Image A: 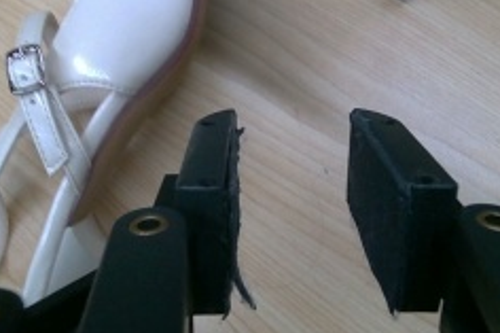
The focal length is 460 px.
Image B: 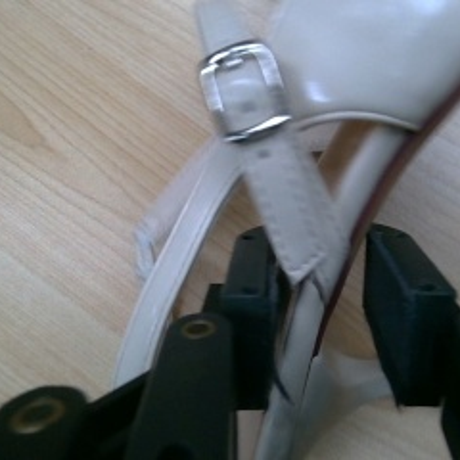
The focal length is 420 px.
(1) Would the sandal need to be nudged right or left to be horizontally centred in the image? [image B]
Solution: Left.
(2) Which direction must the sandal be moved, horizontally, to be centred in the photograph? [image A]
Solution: Right.
